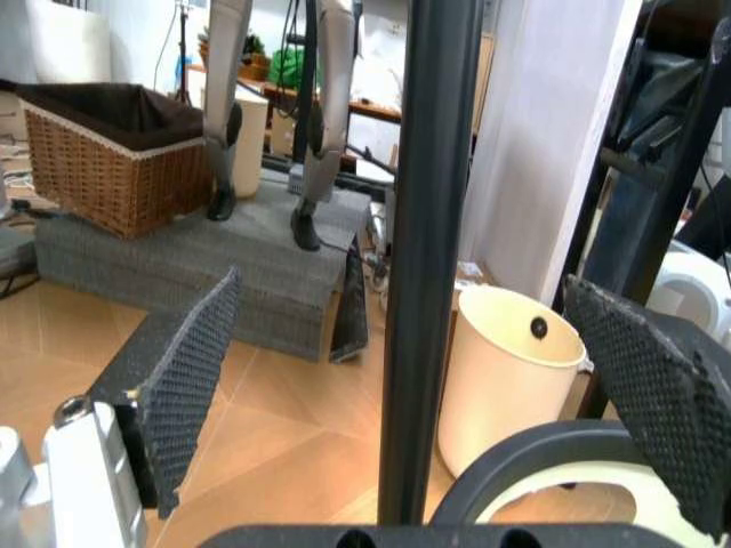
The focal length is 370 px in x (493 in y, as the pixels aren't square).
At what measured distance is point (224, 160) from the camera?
1.034m

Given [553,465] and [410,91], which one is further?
[410,91]

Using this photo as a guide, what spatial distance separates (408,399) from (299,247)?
0.899 m

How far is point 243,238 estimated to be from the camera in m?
1.102

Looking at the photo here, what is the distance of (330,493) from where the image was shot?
0.631m

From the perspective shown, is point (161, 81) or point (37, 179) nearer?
point (37, 179)

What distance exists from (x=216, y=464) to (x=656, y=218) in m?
0.797

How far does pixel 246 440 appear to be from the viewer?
684mm

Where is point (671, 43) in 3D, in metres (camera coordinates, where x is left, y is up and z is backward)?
(-0.662, 0.371, -0.789)

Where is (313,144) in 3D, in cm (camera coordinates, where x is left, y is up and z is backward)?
(13.0, 25.5, -96.8)

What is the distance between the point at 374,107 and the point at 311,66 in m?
0.568

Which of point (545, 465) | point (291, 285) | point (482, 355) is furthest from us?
point (291, 285)

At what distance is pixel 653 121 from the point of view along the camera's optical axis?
75.8 cm

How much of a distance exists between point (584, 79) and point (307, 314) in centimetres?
67.6

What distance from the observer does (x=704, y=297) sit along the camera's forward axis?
1311mm

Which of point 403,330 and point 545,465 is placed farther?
point 403,330

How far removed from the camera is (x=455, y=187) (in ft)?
0.795

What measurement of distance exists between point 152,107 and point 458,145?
130.4 cm

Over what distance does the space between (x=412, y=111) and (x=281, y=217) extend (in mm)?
1124

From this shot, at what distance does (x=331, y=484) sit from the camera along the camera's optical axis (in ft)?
2.124

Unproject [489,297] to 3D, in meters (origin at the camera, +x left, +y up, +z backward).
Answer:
(-0.258, -0.036, -0.755)

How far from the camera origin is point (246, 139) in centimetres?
129.2

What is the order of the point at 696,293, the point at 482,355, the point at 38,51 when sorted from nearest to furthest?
the point at 482,355, the point at 696,293, the point at 38,51
